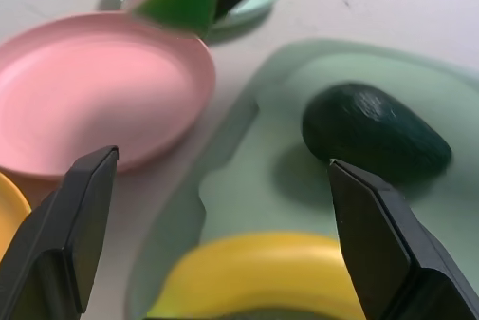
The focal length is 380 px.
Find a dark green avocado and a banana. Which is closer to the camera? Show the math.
Dark green avocado: pixel (356, 123), depth ≈ 21.4 cm
Banana: pixel (294, 271), depth ≈ 17.7 cm
Compare the depths: 17.7 < 21.4
Closer: banana
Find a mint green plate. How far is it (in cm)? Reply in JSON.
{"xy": [250, 11], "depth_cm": 37.3}
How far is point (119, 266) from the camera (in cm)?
21.6
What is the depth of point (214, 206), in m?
0.239
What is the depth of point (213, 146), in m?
0.274
